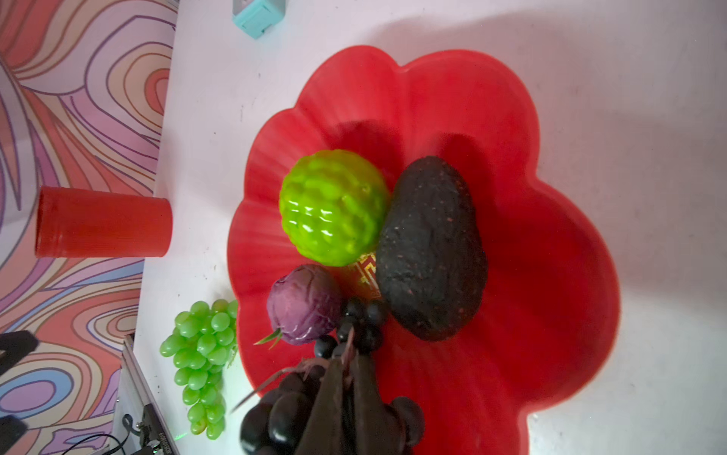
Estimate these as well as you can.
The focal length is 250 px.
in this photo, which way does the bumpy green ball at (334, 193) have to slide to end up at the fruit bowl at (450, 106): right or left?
right

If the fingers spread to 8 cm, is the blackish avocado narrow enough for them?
yes

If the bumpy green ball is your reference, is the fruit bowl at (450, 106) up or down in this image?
up

